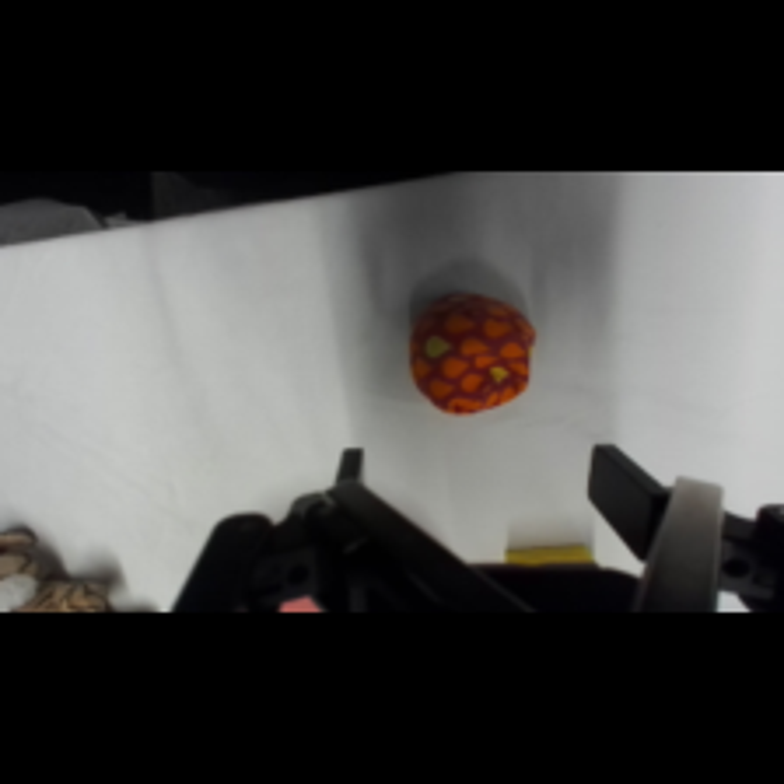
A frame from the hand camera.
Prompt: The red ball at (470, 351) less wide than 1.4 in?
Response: No.

